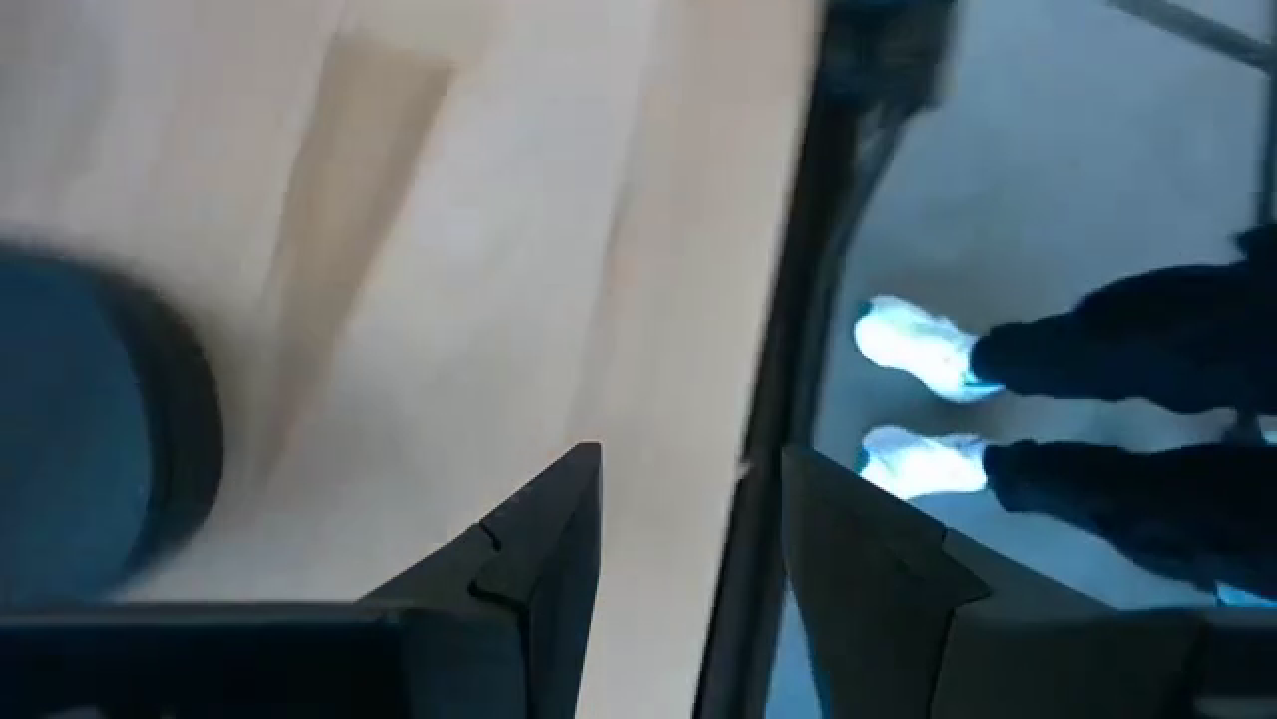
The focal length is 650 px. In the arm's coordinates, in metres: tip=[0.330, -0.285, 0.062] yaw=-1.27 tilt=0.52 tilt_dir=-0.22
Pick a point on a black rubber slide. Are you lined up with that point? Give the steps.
Black rubber slide: at (108, 390)
Where the gripper would land: (606, 458)
Offset right in the picture: about -0.109 m
Offset up in the picture: about 0.017 m
Picture right, in the arm's axes = (cos(yaw), sin(yaw)) = (cos(-1.27), sin(-1.27)) = (0.296, -0.955)
Picture up, in the arm's axes = (-sin(yaw), cos(yaw)) = (0.955, 0.296)
Move = offset right * picture right + offset up * picture up = -0.109 * (0.296, -0.955) + 0.017 * (0.955, 0.296) = (-0.016, 0.109) m
Goal = tip + move = (0.330, -0.285) + (-0.016, 0.109) = (0.314, -0.176) m
Distance to move = sqrt((-0.016)^2 + 0.109^2) = 0.110 m
Lined up (within 0.02 m)? 0.110 >= 0.02, so no
